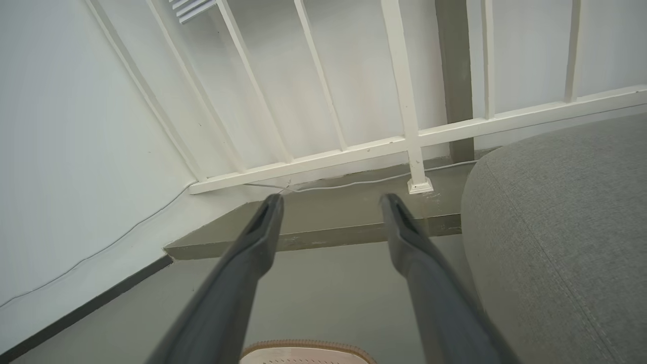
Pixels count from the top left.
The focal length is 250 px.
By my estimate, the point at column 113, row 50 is 0.74 m from the camera.
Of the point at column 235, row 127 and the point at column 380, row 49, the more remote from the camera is the point at column 235, row 127.
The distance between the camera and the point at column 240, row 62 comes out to 0.92 m.
